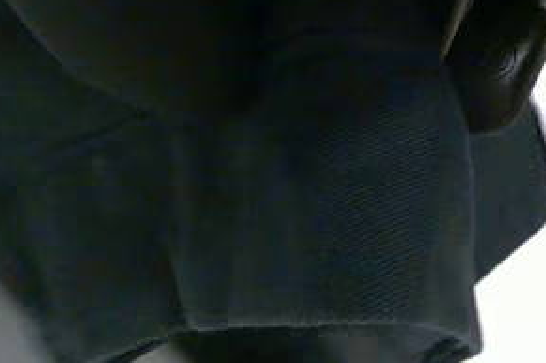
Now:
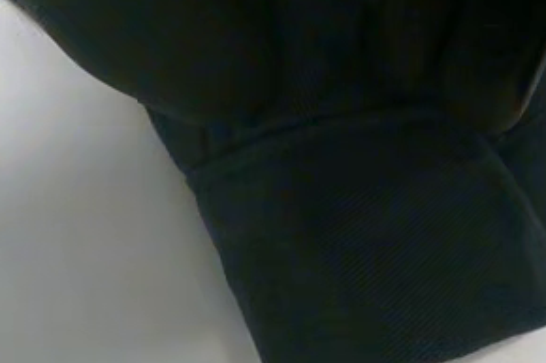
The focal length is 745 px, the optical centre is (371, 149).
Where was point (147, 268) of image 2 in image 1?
out of view
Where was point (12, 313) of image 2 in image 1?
out of view
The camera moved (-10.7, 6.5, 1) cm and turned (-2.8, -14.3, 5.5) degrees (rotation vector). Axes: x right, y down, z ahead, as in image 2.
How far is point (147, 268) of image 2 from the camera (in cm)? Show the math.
Same point in image 1: out of view, so can't triangulate
Estimated depth ≈ 15.5 cm
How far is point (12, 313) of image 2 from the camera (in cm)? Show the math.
Same point in image 1: out of view, so can't triangulate
Estimated depth ≈ 14.5 cm
